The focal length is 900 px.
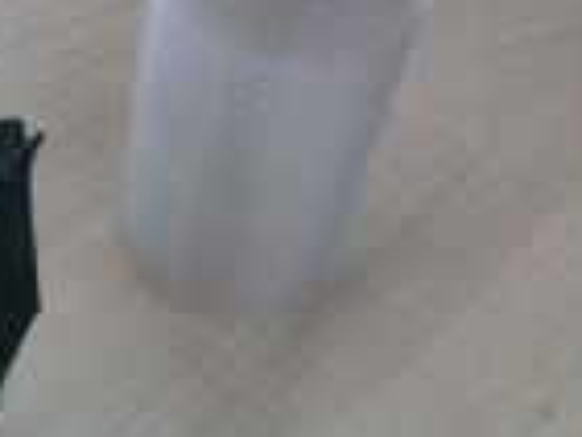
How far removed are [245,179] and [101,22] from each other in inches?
5.99

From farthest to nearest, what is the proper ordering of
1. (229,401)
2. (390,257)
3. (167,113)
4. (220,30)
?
(390,257)
(229,401)
(167,113)
(220,30)

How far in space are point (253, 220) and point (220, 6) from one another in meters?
0.065

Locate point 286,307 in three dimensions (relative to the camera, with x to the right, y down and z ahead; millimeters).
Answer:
(-1, 26, 276)

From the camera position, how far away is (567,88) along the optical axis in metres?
0.390

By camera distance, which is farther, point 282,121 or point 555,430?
point 555,430

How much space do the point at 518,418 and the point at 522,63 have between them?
0.593 ft

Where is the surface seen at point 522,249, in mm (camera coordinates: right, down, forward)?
(80, 10, 318)

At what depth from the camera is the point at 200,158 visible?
0.748ft

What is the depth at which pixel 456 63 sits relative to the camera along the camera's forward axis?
0.384 m

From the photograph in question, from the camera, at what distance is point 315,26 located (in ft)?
0.651

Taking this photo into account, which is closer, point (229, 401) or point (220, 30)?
point (220, 30)

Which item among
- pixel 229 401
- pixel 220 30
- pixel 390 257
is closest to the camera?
pixel 220 30

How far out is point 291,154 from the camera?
0.734 feet

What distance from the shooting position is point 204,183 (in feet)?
0.766

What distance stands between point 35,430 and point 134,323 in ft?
0.138

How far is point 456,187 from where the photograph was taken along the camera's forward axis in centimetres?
33.2

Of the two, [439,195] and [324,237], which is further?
[439,195]

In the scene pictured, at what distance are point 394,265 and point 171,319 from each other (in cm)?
7.8

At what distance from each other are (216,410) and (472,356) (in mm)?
83

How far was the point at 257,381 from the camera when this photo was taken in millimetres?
259

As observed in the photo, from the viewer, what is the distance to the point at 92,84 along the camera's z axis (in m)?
0.325

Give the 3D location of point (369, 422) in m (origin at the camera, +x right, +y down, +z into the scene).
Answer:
(0.022, 0.056, 0.259)
